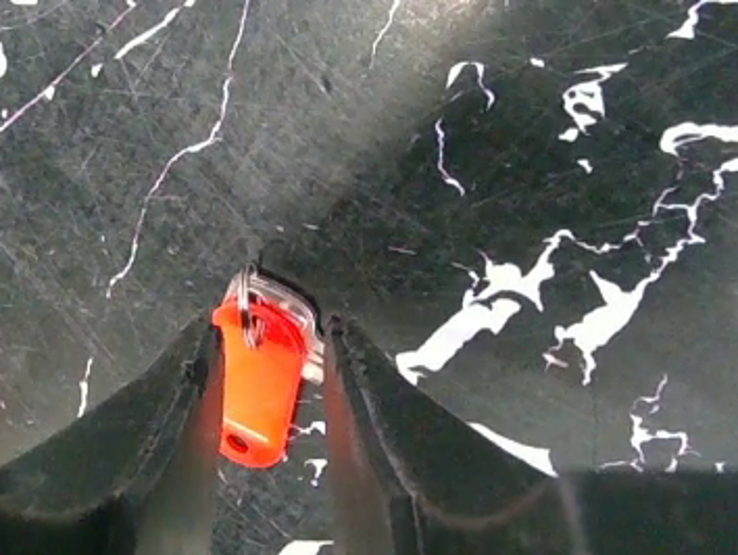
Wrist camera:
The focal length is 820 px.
Q: Please tell me whether point (257, 512) or point (676, 378) is farther from the camera. Reply in plain English.
A: I think point (257, 512).
Q: What's the depth of point (572, 136) in this frame? Reply in plain English.
A: Point (572, 136) sits about 127 mm away.
Q: ok so point (691, 9) and point (678, 266), which one is further away from the camera in this shot
Reply in plain English.
A: Point (678, 266) is farther.
Q: How far from the camera would you say point (432, 84) is? Reply in plain English.
A: About 130 mm from the camera.
Q: Need depth of point (422, 195) from the camera. Reply in plain English.
A: Point (422, 195) sits about 142 mm away.
